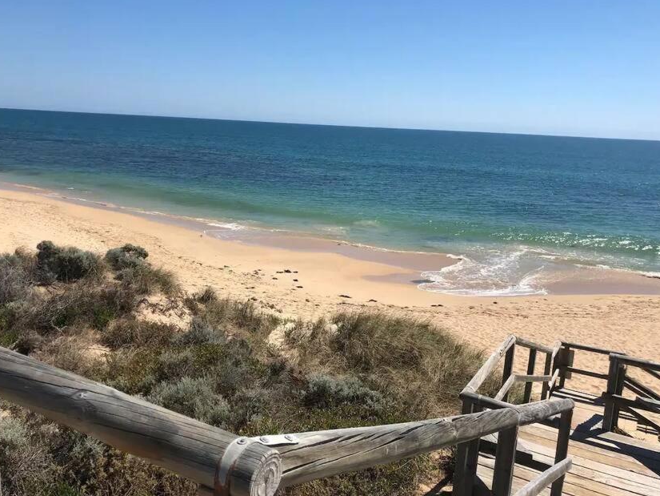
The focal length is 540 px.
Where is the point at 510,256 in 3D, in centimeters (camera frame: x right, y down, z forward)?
(785, 35, 2324)

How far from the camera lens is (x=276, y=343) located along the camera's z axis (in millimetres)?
8871

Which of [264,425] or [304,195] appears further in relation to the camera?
[304,195]

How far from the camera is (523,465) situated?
14.2ft

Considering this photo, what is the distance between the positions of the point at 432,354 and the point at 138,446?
7235mm

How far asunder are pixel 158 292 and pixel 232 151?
63.5 metres

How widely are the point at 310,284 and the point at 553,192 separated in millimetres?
37261

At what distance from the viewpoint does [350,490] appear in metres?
4.35

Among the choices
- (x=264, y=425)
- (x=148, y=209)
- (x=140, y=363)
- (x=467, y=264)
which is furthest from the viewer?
(x=148, y=209)

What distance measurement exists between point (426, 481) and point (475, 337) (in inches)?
291

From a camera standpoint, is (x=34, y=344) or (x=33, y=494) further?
(x=34, y=344)

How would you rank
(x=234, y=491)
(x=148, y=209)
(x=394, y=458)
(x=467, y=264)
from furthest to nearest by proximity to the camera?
1. (x=148, y=209)
2. (x=467, y=264)
3. (x=394, y=458)
4. (x=234, y=491)

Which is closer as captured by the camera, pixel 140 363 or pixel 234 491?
pixel 234 491

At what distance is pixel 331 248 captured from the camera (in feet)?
72.3

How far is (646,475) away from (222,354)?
477 cm

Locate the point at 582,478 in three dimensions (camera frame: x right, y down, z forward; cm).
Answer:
(227, 207, 483)

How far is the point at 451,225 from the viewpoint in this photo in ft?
95.8

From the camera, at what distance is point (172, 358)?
643 cm

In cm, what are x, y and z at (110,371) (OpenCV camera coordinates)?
(-255, 143, 623)

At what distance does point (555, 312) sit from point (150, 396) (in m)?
12.9

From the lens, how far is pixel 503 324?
1328 centimetres

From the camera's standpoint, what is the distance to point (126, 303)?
8937mm

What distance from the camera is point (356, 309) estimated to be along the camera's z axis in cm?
1343
